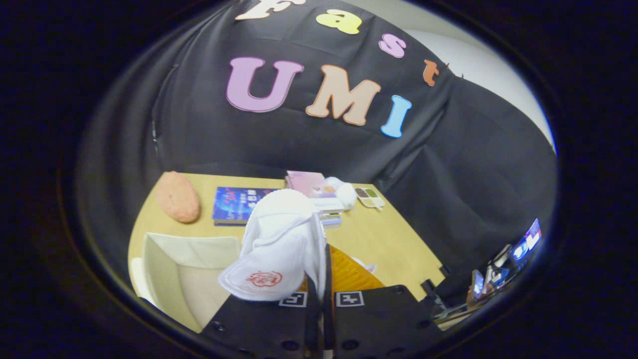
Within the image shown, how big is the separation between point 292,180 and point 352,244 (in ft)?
1.130

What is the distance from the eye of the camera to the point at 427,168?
3.414ft

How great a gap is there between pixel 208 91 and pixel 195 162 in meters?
0.385

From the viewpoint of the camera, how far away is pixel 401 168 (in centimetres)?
110.3

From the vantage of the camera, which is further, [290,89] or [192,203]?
[290,89]

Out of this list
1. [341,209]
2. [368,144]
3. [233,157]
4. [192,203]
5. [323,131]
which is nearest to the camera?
[192,203]

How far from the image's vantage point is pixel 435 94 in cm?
83.5

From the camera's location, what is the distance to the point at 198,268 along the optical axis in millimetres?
258

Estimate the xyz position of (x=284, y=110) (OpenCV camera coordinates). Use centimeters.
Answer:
(-17.1, -38.0, 64.3)

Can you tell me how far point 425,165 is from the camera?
105.4cm

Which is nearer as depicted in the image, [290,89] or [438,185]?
[290,89]

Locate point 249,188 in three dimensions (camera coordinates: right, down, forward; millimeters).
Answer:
(-270, 13, 562)

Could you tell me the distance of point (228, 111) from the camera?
0.540m

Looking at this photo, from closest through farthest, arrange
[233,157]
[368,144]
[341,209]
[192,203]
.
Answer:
[192,203], [341,209], [233,157], [368,144]

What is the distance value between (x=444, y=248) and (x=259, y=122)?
144.7cm

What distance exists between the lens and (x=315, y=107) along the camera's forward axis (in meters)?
0.684

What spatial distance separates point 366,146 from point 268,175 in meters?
0.586

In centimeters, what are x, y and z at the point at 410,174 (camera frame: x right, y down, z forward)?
(68.5, -10.2, 115.0)

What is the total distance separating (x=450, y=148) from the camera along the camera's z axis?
0.893 meters

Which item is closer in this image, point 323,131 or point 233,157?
point 233,157

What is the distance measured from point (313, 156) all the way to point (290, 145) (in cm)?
14.5

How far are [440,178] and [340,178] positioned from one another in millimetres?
740

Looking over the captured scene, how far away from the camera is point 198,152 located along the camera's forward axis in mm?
582
